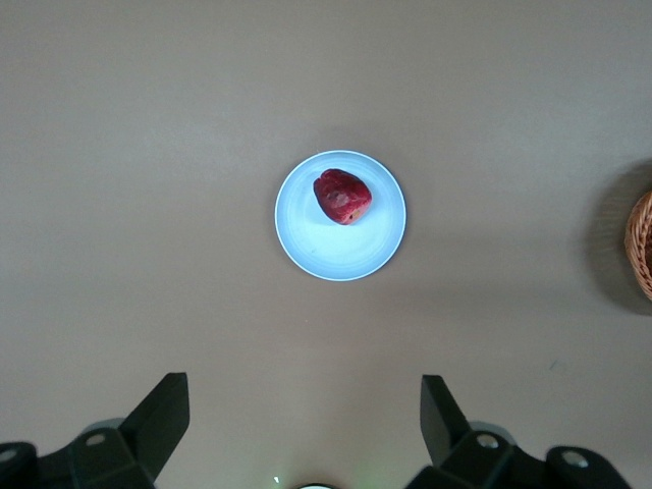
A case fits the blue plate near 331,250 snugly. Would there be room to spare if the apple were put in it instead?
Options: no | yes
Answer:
yes
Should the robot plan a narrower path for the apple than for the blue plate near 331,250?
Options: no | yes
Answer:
yes
